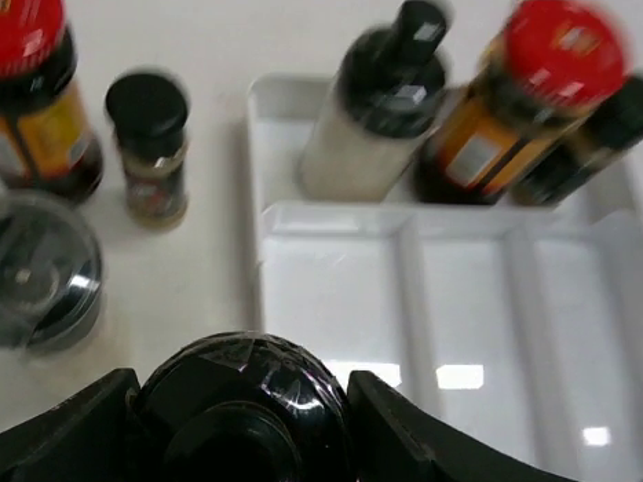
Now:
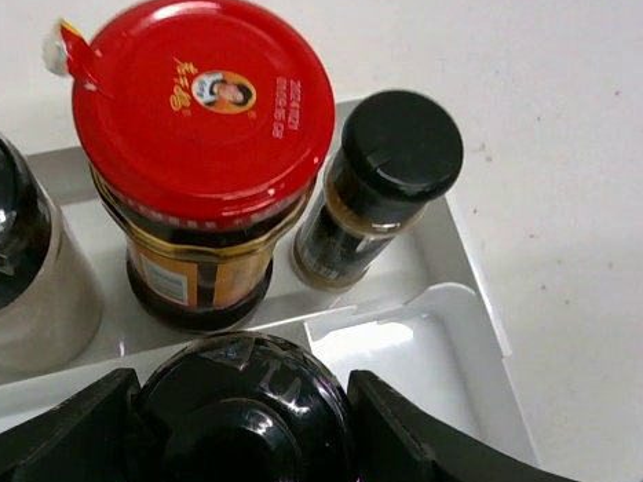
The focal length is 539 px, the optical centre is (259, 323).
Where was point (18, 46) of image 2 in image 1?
[343, 23]
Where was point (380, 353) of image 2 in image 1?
[560, 260]
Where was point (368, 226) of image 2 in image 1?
[598, 151]
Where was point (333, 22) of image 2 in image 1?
hidden
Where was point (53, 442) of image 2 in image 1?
on the gripper
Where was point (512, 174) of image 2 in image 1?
out of view
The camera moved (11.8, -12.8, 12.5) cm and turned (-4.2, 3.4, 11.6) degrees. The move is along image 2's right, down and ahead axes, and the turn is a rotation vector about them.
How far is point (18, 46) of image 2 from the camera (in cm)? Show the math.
In image 1: (343, 23)
Lens distortion: small
Corrected for the turn = (343, 23) rotated by (4.2, -3.4, -11.6) degrees = (245, -38)
Shift in x = 245 - 18 = 227 px
Pixels from centre = 245 - 259 = -14 px
Depth = (focal length * move right - pixels from centre * move ahead) / shift = (539 * 11.8 - (-14) * 12.5) / 227 = (6360.2 - (-175)) / 227 = 6535.2 / 227 = 28.8 cm
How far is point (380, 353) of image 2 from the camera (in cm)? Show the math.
In image 1: (560, 260)
Lens distortion: small
Corrected for the turn = (560, 260) rotated by (4.2, -3.4, -11.6) degrees = (501, 167)
Shift in y = 167 - 353 = -186 px
Pixels from centre = 167 - 323 = -156 px
Depth = (focal length * move down - pixels from centre * move ahead) / shift = (539 * (-12.8) - (-156) * 12.5) / (-186) = (-6899.2 - (-1950)) / (-186) = -4949.2 / (-186) = 26.6 cm
